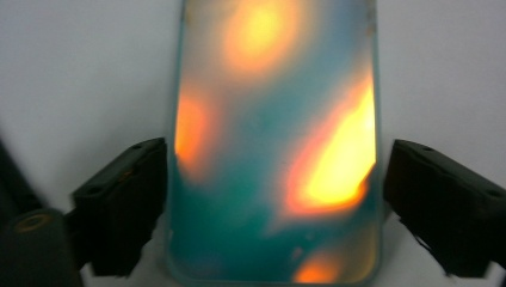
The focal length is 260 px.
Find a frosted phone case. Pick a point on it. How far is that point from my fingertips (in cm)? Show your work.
Where the fingertips would meet: pixel (275, 161), depth ≈ 11.4 cm
Frosted phone case: pixel (272, 218), depth ≈ 8.1 cm
Ahead = object depth − fingertip depth = 8.1 − 11.4 = -3.3 cm
Right of the fingertips ≈ -0.3 cm
Down from the fingertips ≈ 1.6 cm
Total distance = √(ahead² + right² + down²) = √((-3.3)² + (-0.3)² + 1.6²) = 3.7 cm
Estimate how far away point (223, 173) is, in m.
0.083
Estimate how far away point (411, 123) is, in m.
0.102
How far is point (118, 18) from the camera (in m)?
0.109
